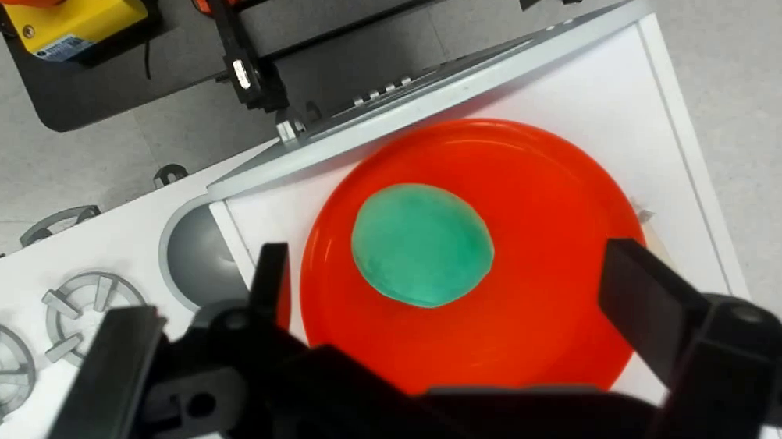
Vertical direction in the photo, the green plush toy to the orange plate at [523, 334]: down.
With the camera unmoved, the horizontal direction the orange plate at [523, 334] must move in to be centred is left.
